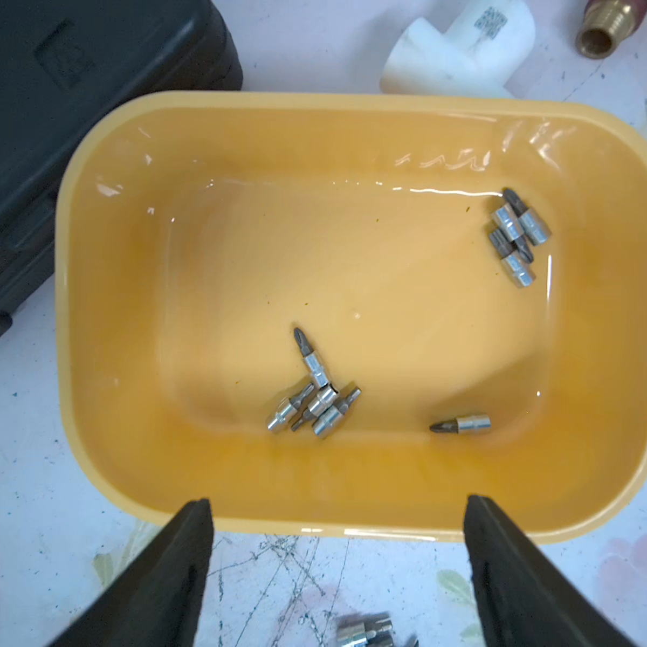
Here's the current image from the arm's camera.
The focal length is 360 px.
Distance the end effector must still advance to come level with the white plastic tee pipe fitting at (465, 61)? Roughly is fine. Roughly 5 in ahead of the tips.
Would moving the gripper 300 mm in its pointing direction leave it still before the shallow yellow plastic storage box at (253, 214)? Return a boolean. False
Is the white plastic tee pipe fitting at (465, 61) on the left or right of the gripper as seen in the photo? For the white plastic tee pipe fitting at (465, 61), it's right.
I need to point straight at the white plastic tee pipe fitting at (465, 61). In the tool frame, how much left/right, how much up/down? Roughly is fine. The alignment correction needed for the white plastic tee pipe fitting at (465, 61) in the gripper frame is 2 in to the right and 4 in up.
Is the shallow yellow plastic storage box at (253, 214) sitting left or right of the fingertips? Left for the shallow yellow plastic storage box at (253, 214).
